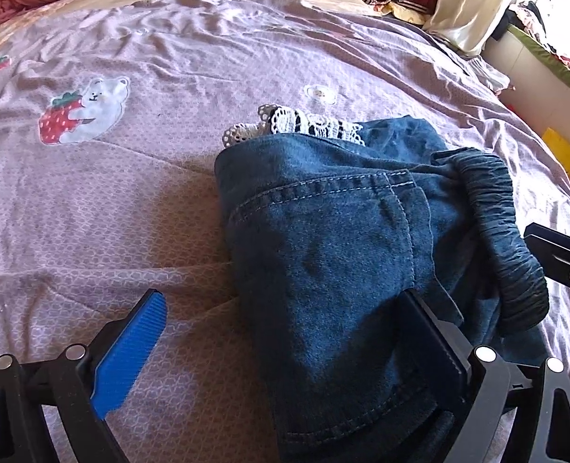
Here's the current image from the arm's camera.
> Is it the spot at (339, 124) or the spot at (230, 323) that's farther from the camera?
spot at (339, 124)
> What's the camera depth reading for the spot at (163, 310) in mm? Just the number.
109
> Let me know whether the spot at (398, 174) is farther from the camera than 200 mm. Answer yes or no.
No.
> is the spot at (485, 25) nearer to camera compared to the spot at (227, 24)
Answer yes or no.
No.
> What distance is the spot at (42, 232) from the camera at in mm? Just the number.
128
